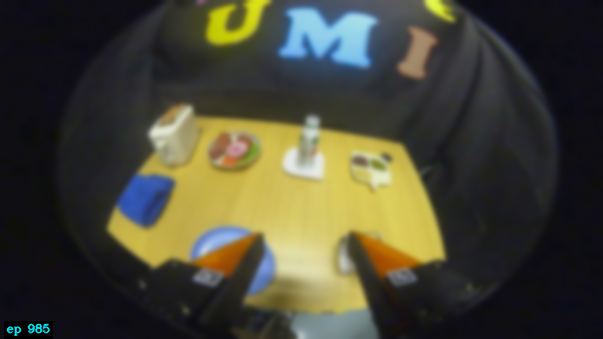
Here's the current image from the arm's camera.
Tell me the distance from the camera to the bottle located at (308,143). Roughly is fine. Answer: Measured from the camera, the bottle located at (308,143) is 483 millimetres away.
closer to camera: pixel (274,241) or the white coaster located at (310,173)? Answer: Of pixel (274,241) and the white coaster located at (310,173), the lower depth value goes to pixel (274,241).
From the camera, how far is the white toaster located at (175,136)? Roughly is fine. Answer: The distance from the camera to the white toaster located at (175,136) comes out to 448 millimetres.
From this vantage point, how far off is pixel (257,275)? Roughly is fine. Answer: The distance from the camera to pixel (257,275) comes out to 309 millimetres.
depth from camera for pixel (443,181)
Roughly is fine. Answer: The picture puts pixel (443,181) at a depth of 599 millimetres.
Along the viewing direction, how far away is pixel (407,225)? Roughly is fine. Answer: Pixel (407,225) appears at a camera distance of 439 millimetres.
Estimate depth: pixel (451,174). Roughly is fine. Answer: From the lens, pixel (451,174) is about 554 millimetres away.
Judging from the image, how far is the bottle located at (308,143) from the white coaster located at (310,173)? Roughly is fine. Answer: The real-world distance between the bottle located at (308,143) and the white coaster located at (310,173) is approximately 129 millimetres.
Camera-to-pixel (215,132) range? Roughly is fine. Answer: From the viewpoint of this photo, pixel (215,132) is 717 millimetres away.
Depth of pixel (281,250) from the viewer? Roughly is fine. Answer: The range from the camera to pixel (281,250) is 371 millimetres.
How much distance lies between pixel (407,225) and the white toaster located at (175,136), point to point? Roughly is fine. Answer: The real-world distance between pixel (407,225) and the white toaster located at (175,136) is approximately 819 millimetres.
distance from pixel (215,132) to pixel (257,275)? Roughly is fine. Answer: Measured point to point, pixel (215,132) and pixel (257,275) are 694 millimetres apart.
